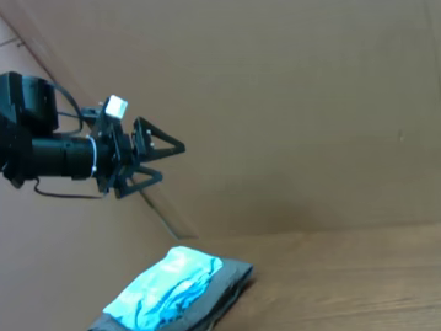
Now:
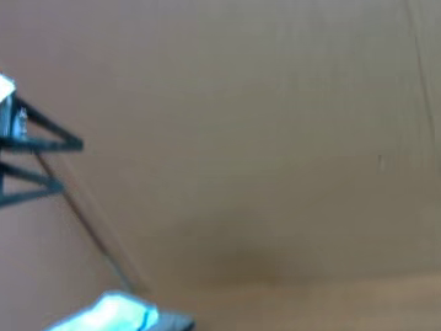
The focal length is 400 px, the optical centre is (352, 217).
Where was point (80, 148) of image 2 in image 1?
[183, 150]
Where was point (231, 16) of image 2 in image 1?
[272, 14]
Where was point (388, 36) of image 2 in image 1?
[410, 35]
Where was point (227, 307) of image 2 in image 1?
[271, 251]
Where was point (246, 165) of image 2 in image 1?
[284, 136]
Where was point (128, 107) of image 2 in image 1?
[176, 87]
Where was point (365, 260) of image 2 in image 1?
[385, 211]
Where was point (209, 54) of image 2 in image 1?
[252, 45]
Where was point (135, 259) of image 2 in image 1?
[183, 212]
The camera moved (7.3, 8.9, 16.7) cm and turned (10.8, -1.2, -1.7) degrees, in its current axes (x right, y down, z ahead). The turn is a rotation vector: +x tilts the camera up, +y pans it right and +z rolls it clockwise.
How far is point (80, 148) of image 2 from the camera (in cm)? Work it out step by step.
In image 1: (183, 150)
Lens distortion: small
Corrected for the turn = (183, 150) rotated by (-10.8, 1.2, 1.7) degrees = (196, 222)
Disparity in x = 196 - 80 = 116 px
Pixels from centre = 196 - 352 = -156 px
Depth = (focal length · move right - pixels from centre · move ahead) / disparity = (400 · 7.3 - (-156) · 16.7) / 116 = (2920 - (-2605.2)) / 116 = 5525.2 / 116 = 47.6 cm
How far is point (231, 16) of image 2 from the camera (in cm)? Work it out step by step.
In image 1: (272, 14)
Lens distortion: small
Corrected for the turn = (272, 14) rotated by (-10.8, 1.2, 1.7) degrees = (291, 100)
Disparity in y = 100 - 16 = 84 px
Pixels from centre = 100 - 217 = -117 px
Depth = (focal length · move down - pixels from centre · move ahead) / disparity = (400 · 8.9 - (-117) · 16.7) / 84 = (3560 - (-1953.9)) / 84 = 5513.9 / 84 = 65.6 cm
